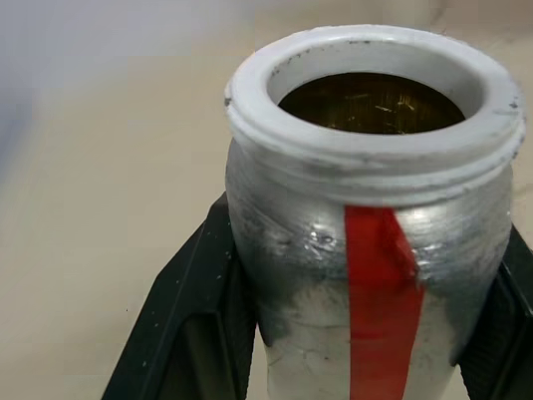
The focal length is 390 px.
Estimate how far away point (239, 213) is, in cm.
6.1
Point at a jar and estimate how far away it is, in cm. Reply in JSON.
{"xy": [375, 218], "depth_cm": 5.3}
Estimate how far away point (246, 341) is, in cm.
7.1
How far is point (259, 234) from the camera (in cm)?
5.9
